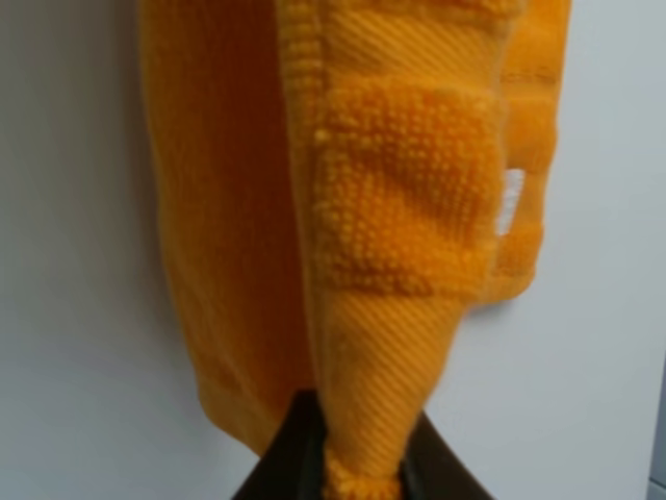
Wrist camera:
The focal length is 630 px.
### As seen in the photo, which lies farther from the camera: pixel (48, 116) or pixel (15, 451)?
pixel (15, 451)

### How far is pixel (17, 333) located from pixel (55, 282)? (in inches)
0.7

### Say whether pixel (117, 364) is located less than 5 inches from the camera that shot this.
No.

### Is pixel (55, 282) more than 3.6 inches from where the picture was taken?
Yes.

